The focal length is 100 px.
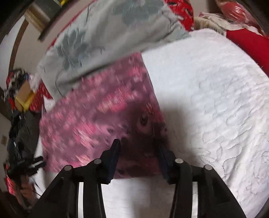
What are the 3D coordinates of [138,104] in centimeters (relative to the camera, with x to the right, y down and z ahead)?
(0.3, -1.6, 16.8)

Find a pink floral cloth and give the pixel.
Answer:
(94, 114)

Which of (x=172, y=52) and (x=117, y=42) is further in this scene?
(x=117, y=42)

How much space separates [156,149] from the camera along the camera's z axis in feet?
0.347

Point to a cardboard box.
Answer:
(23, 95)

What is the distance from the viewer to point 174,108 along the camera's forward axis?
5.46 inches

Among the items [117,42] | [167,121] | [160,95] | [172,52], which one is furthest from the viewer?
[117,42]

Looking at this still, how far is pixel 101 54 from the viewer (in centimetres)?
26.5

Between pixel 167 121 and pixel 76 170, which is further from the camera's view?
pixel 167 121

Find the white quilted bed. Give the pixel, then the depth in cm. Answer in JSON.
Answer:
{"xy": [209, 100], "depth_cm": 11.5}

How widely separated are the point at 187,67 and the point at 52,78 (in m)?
0.475

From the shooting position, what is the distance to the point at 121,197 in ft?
0.370

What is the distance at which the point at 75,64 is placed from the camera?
0.936ft

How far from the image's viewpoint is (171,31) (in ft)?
0.687

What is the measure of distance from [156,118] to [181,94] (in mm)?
53

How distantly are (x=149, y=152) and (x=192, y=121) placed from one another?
0.221ft

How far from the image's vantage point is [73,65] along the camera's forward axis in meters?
0.287

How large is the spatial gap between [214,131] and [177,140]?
0.049 meters

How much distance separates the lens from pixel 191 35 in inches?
8.05

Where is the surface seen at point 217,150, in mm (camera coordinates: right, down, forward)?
(93, 42, 86)
